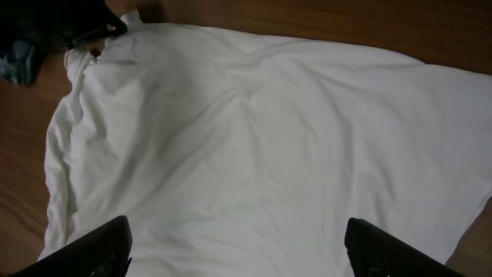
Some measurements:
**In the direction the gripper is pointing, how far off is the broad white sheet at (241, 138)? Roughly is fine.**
0.26 metres

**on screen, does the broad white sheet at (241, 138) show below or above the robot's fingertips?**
above

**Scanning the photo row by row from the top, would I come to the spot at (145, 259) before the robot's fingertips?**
no

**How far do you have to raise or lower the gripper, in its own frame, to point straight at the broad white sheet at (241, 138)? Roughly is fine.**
0.08 metres down

